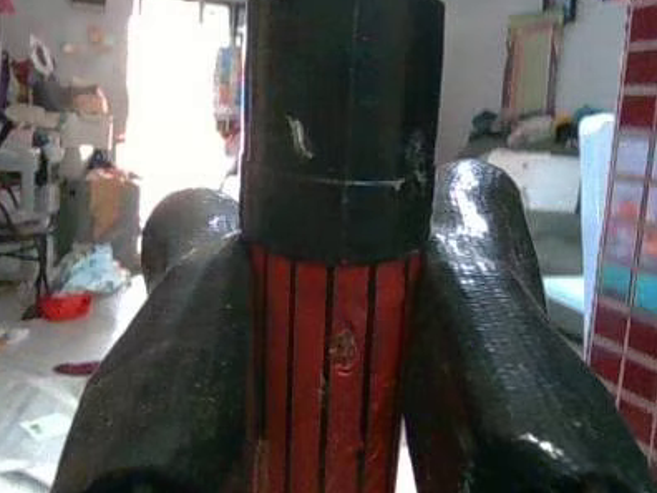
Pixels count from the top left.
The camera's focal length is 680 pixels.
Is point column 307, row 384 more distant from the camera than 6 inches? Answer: no
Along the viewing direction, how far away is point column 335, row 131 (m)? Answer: about 0.071 metres
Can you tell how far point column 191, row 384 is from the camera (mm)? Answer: about 61 millimetres
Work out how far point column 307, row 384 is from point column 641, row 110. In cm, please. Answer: about 81.5 centimetres
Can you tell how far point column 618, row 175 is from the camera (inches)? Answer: about 32.7 inches
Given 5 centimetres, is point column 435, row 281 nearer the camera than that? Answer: no
